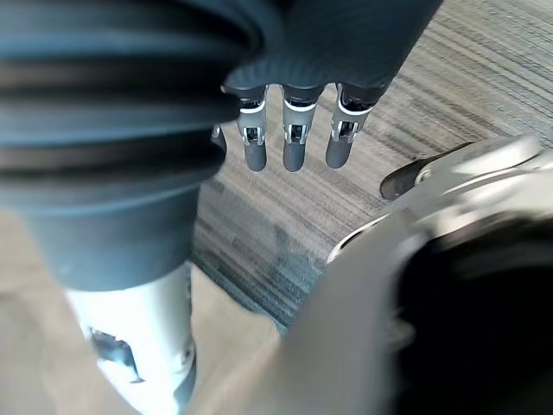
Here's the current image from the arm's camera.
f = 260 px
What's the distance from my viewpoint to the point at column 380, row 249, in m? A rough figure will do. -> I'd say 0.12 meters.
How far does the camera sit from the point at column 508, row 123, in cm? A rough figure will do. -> The depth is 47 centimeters.
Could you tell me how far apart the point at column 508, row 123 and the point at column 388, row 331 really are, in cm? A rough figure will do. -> It comes to 59 centimeters.
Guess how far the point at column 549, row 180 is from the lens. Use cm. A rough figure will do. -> It's about 12 centimeters away.
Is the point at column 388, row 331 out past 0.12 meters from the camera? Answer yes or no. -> No
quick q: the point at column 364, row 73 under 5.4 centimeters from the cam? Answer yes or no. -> No
